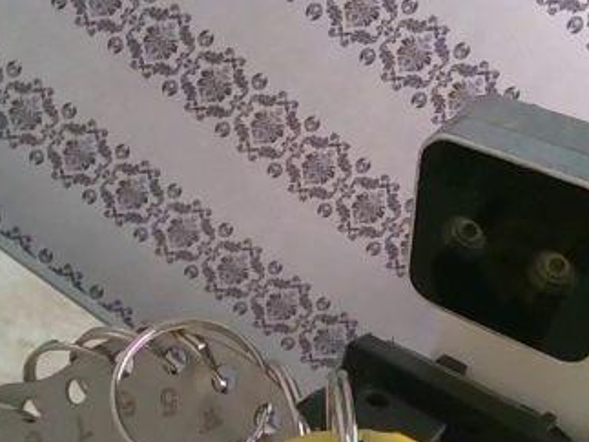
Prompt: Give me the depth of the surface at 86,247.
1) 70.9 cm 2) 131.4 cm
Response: 1

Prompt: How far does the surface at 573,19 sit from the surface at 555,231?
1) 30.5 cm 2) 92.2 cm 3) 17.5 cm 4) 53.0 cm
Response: 4

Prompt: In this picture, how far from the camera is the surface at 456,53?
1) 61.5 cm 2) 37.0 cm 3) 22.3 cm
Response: 1

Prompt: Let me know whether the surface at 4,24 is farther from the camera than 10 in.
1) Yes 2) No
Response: 1

